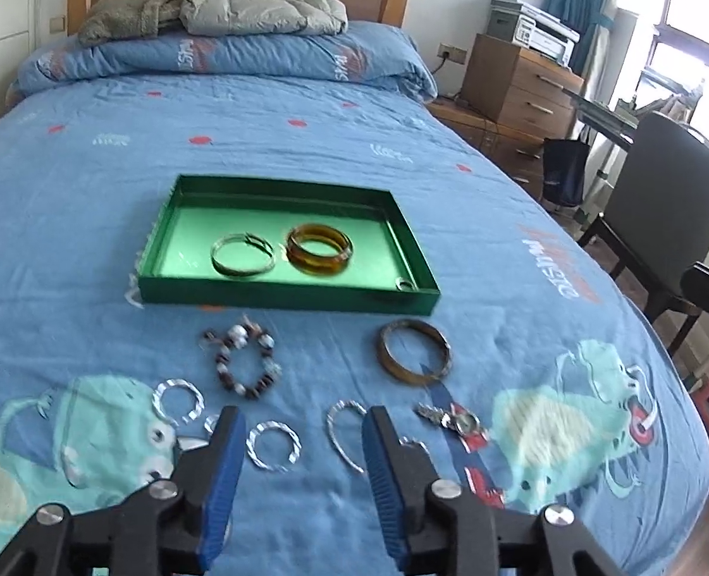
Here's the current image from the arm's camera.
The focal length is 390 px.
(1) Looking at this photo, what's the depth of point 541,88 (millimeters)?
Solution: 1592 millimeters
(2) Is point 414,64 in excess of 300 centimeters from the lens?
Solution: no
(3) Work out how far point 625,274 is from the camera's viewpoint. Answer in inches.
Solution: 57.1 inches
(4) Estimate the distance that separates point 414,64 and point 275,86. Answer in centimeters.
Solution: 58.3 centimeters
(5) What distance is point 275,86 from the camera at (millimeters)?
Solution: 1069 millimeters
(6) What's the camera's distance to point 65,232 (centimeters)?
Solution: 38.2 centimeters
